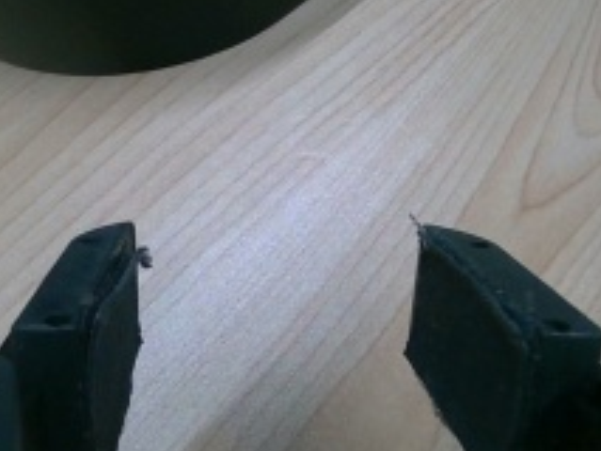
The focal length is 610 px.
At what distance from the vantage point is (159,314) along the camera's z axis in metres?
0.140

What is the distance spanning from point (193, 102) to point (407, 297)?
0.084m

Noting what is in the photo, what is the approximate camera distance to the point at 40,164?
0.164 meters

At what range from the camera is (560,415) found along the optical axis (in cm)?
7.5

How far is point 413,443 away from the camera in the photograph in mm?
126

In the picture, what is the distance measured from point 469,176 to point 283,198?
4.8cm

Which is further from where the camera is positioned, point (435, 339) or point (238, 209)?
point (238, 209)

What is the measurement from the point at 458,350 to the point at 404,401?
0.154ft

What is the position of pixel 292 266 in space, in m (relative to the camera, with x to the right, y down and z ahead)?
(-0.003, 0.010, 0.149)

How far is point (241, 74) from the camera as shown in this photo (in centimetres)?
18.6

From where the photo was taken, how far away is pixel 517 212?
159 mm

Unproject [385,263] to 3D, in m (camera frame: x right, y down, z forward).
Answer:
(0.020, 0.009, 0.150)

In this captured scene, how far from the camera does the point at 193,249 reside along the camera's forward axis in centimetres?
15.1

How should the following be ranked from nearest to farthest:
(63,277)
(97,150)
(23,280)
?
(63,277) → (23,280) → (97,150)

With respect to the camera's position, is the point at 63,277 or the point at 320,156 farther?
the point at 320,156

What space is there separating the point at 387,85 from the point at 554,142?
0.047 meters

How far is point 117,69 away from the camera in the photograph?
0.183 metres

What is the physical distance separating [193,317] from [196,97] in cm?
7.2

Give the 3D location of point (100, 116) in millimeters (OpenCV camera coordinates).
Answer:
(-59, -32, 175)

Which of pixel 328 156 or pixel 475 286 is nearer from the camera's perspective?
pixel 475 286

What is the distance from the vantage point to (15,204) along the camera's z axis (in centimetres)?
15.7

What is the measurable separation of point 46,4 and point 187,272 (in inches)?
3.46

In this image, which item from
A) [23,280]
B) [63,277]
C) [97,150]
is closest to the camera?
[63,277]
